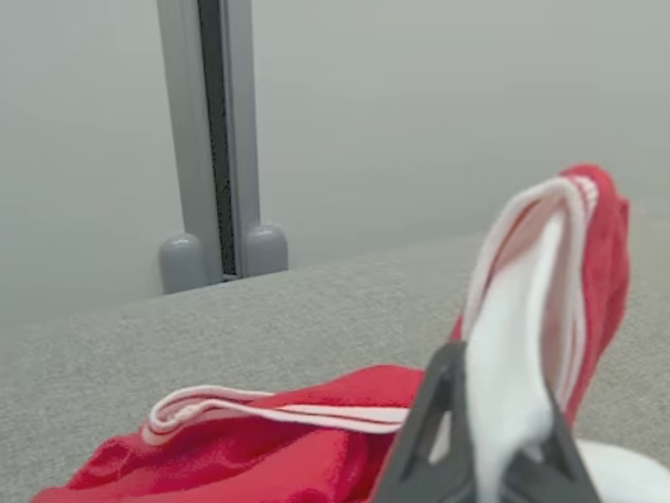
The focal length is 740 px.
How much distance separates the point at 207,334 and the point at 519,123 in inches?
21.09

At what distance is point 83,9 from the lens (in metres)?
0.616

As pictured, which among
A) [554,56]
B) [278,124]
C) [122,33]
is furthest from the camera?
[554,56]

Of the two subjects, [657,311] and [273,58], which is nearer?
[657,311]

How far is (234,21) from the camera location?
65.3 cm

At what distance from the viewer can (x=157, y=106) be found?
26.34 inches

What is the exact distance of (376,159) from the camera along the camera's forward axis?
754mm

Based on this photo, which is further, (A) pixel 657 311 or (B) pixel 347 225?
(B) pixel 347 225

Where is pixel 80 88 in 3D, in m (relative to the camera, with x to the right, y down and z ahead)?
(-0.191, -0.124, 0.640)

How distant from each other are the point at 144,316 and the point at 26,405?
0.079m

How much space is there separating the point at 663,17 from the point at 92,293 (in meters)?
0.656

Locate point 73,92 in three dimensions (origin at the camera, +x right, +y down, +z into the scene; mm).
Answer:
(-196, -121, 641)

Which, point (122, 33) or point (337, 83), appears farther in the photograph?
point (337, 83)

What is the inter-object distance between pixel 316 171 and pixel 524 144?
0.239 m

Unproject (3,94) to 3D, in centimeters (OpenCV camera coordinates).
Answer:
(-23.9, -11.5, 62.3)

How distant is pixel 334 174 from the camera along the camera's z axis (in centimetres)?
74.7

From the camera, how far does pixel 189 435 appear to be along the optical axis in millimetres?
229

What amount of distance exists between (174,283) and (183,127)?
14.7 cm

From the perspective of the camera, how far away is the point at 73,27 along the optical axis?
24.39 inches

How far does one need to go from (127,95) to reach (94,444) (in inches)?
16.62

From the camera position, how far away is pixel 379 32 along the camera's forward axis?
0.697 m

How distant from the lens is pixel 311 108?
2.322ft

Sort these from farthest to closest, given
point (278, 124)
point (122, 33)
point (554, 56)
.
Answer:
point (554, 56), point (278, 124), point (122, 33)
